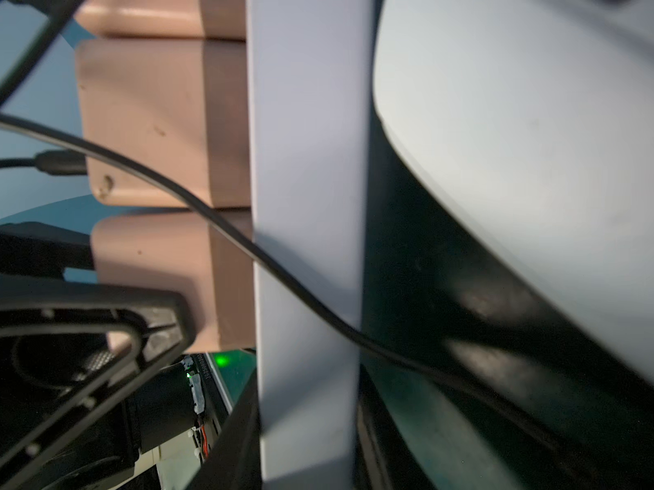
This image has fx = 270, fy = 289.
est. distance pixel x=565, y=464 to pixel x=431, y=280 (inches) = 2.0
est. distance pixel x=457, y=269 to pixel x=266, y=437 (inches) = 2.8
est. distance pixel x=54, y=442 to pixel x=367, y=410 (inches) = 3.4
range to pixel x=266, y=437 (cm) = 7.6
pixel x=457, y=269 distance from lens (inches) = 3.5
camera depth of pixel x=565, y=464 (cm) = 7.7
